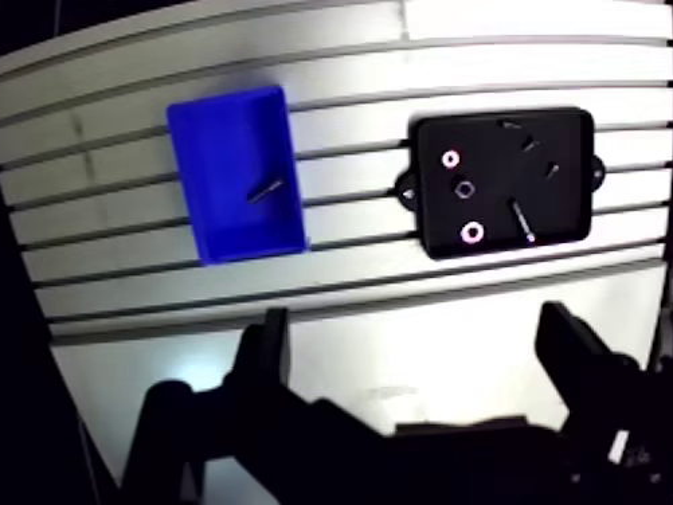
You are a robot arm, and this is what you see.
how far away is the blue bin seen at (223,153) from the black tray seen at (563,222)
A rough figure will do. Write numbers in words.

thirty-eight centimetres

how far away is the table seen at (363,289) from the darker nut seen at (464,190)
A rough figure will do. Write numbers in words.

sixteen centimetres

how far away is the surface at (267,117) from the surface at (258,55)
A rough figure will do. Write numbers in words.

six centimetres

how far away is the surface at (126,59) from the surface at (69,148)
A rough figure will do. Write numbers in words.

twelve centimetres

